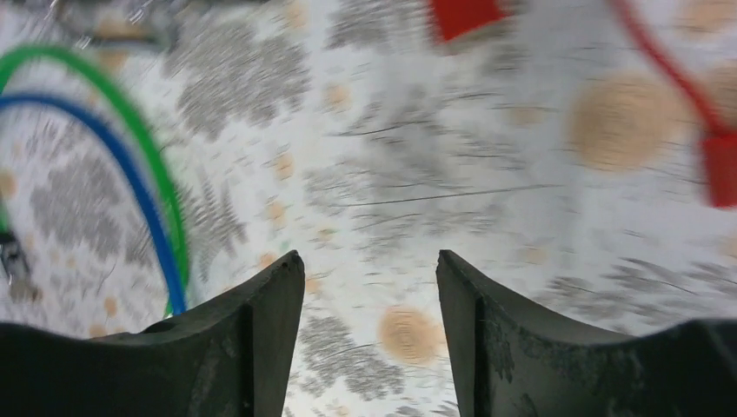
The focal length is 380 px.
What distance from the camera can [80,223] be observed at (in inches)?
14.67

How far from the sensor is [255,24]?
0.246 m

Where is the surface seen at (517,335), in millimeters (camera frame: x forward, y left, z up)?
(70, -27, -23)

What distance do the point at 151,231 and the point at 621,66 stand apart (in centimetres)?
34.4

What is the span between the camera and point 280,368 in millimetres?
113

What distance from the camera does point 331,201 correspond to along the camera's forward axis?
252 millimetres

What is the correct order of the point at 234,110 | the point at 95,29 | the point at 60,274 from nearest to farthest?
the point at 234,110 < the point at 95,29 < the point at 60,274

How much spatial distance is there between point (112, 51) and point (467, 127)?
292mm

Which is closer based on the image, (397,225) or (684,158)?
(684,158)

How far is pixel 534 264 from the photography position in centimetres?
20.9

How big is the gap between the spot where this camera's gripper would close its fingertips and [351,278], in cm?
11.4

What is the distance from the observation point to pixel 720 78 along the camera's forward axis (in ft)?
0.530

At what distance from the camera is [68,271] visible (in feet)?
1.316

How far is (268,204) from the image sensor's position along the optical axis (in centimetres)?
27.3

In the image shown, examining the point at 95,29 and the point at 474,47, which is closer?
the point at 474,47

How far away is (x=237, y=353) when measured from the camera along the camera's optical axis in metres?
0.078

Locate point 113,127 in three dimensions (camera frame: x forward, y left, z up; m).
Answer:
(0.322, 0.224, 0.074)

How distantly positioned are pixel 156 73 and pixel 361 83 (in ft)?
0.577

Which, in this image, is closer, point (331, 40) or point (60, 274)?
point (331, 40)

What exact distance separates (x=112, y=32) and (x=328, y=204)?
228 mm

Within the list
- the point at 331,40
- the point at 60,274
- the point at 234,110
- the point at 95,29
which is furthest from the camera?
the point at 60,274

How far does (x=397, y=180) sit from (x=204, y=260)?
7.31 inches

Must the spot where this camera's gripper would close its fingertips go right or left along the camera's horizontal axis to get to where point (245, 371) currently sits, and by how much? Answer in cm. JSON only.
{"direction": "left", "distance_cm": 2.7}

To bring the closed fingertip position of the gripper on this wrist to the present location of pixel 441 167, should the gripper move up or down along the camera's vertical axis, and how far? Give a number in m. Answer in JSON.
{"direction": "up", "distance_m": 0.045}

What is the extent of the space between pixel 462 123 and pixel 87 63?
32.3 cm

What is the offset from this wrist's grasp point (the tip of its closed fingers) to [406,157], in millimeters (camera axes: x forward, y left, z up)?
(76, -21, 51)

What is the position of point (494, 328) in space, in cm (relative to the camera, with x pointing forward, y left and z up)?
(8.0, -2.6, -2.5)
